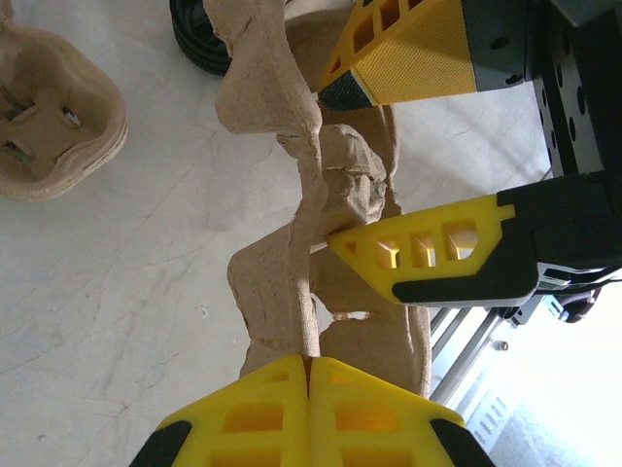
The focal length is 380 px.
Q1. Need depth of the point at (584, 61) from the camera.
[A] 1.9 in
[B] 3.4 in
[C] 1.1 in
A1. B

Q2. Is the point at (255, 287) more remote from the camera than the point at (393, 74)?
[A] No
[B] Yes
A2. A

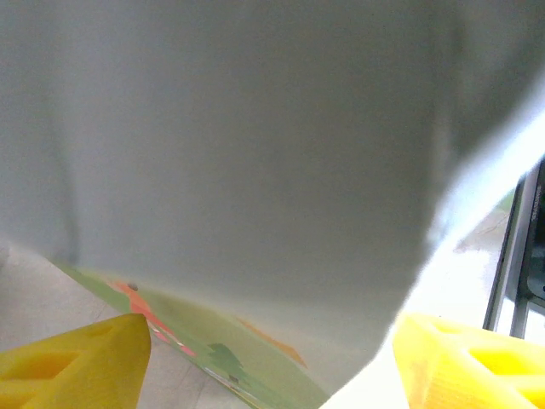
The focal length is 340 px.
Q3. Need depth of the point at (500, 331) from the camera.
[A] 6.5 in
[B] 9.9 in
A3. B

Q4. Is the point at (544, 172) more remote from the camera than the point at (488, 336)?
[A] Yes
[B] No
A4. A

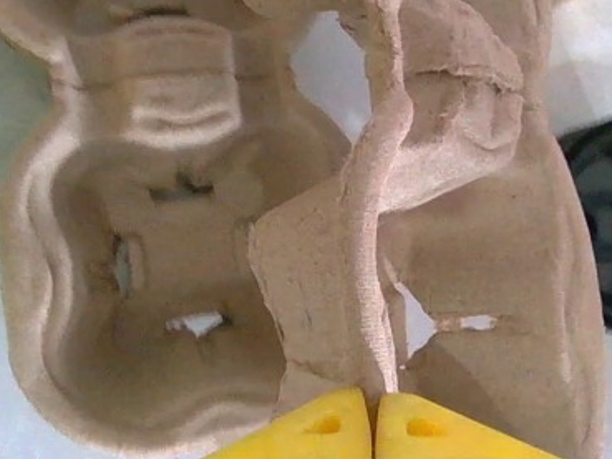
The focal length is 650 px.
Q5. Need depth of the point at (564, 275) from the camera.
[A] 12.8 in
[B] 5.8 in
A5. B

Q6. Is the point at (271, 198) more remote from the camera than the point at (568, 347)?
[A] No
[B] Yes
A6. B

